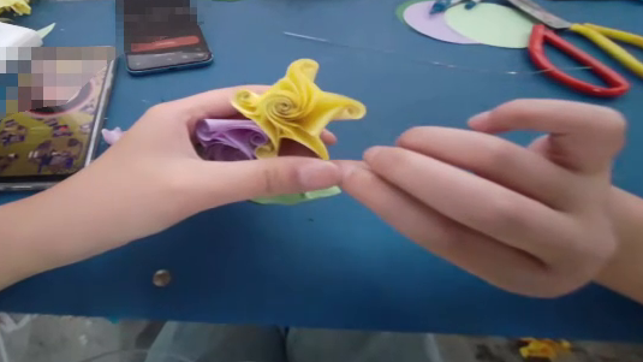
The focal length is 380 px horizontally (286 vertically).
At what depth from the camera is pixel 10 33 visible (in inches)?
9.62

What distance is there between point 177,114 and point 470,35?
0.33 m

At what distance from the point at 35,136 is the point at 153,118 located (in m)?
0.14

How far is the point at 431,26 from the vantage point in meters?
0.37

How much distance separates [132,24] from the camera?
0.30 m

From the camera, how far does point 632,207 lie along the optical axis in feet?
0.68

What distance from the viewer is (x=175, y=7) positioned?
12.71 inches

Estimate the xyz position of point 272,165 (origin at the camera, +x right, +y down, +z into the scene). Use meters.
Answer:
(-0.018, -0.006, 0.148)

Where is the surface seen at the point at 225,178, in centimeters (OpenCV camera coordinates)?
(-3.4, 0.1, 14.2)

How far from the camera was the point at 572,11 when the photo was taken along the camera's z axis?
403mm

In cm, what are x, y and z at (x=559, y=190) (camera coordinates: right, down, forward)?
(6.8, 0.1, 14.3)

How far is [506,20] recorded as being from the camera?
38.6cm

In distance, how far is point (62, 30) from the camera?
11.44 inches

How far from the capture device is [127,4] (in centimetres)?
31.4
